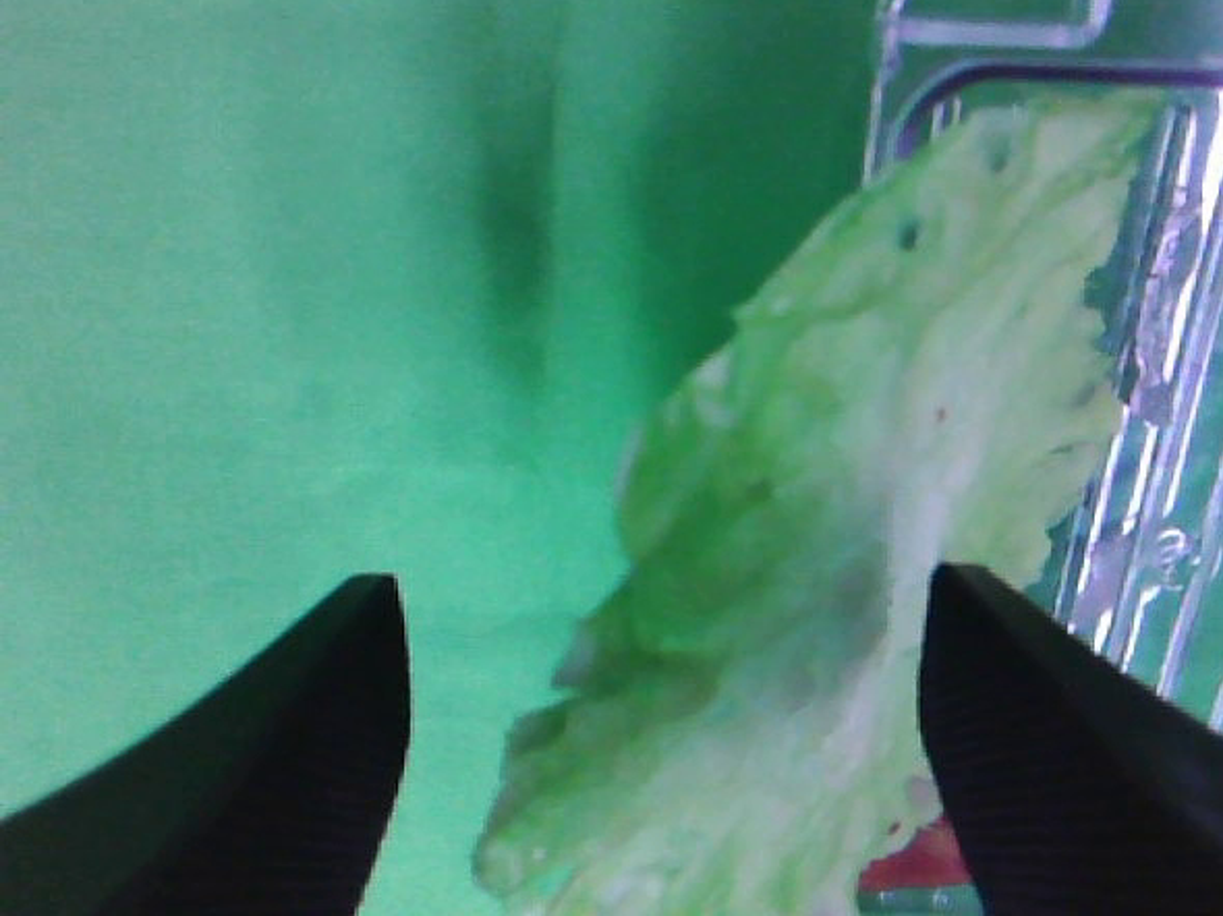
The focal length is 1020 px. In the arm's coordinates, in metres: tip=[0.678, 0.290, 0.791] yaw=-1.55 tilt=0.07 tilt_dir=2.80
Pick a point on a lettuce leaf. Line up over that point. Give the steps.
Lettuce leaf: pixel (720, 724)
Going straight down, the gripper lands at: (658, 642)
Error right in the picture ≈ 0.007 m
Error up in the picture ≈ 0.004 m
Picture right, in the arm's axes = (cos(yaw), sin(yaw)) = (cos(-1.55), sin(-1.55)) = (0.021, -1.000)
Picture up, in the arm's axes = (-sin(yaw), cos(yaw)) = (1.000, 0.021)
Move = error right × picture right + error up × picture up = 0.007 × (0.021, -1.000) + 0.004 × (1.000, 0.021) = (0.004, -0.007) m
Goal = tip + move = (0.678, 0.290) + (0.004, -0.007) = (0.682, 0.283) m
Length of the move = √(0.004² + (-0.007)²) = 0.008 m
Lined up already (within 0.02 m)? 0.008 < 0.02, so yes
